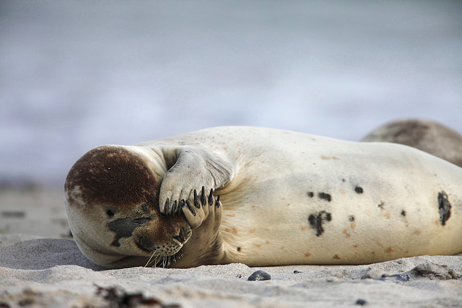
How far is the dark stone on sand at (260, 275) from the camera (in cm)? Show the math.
Edges: (248, 277), (271, 277)
Physical span ≈ 4.1 cm
Span in the image = 271 - 248 = 23 px
Focal length ≈ 6170 px
Depth = focal length · physical span / span in the image = 6170 · 4.1 / 23 = 1099.9 cm
